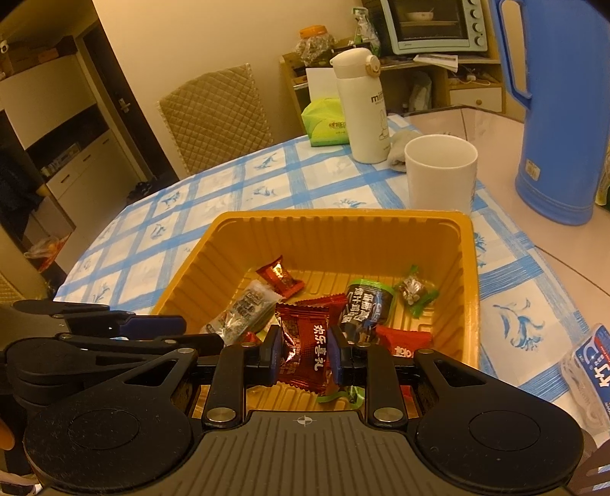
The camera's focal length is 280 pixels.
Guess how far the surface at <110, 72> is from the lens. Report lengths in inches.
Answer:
79.0 in
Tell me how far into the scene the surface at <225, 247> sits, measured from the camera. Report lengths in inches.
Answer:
12.7 in
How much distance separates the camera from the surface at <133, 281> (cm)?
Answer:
41.1 cm
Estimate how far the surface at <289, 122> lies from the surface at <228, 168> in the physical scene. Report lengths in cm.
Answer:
86.5 cm
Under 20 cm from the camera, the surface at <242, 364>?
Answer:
yes
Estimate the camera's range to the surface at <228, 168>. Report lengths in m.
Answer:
0.594 m
